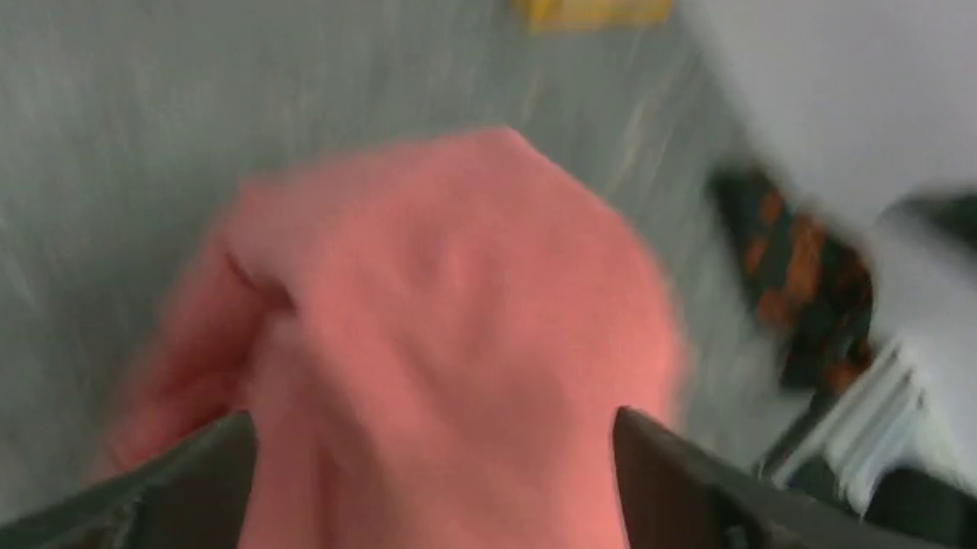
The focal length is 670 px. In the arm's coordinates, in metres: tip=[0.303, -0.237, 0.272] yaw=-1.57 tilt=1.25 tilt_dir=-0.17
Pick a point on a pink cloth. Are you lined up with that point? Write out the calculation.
Pink cloth: at (392, 537)
Spot straight below the gripper: (230, 508)
Error right in the picture ~ 0.018 m
Error up in the picture ~ -0.021 m
Picture right, in the arm's axes = (cos(yaw), sin(yaw)) = (cos(-1.57), sin(-1.57)) = (0.001, -1.000)
Picture up, in the arm's axes = (-sin(yaw), cos(yaw)) = (1.000, 0.001)
Move = error right * picture right + error up * picture up = 0.018 * (0.001, -1.000) + (-0.021) * (1.000, 0.001) = (-0.021, -0.018) m
Goal = tip + move = (0.303, -0.237) + (-0.021, -0.018) = (0.282, -0.255) m
Length of the move = sqrt((-0.021)**2 + (-0.018)**2) = 0.028 m
Lined up (within 0.02 m)? 0.028 >= 0.02, so no
